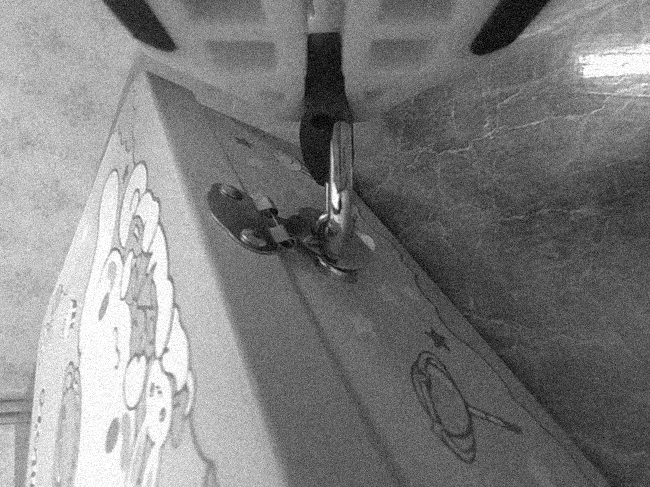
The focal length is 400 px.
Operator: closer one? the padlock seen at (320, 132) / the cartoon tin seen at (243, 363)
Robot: the cartoon tin
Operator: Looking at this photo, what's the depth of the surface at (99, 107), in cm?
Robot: 59.2 cm
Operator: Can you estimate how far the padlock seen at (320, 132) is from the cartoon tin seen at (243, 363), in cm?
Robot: 4.8 cm
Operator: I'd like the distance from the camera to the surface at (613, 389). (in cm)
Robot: 8.5 cm
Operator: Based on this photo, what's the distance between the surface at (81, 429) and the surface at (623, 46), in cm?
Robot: 16.3 cm
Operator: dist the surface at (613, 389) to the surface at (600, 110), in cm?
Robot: 6.6 cm
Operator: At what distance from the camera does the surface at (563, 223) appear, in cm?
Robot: 9.9 cm
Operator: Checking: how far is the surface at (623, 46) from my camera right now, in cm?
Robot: 9.8 cm
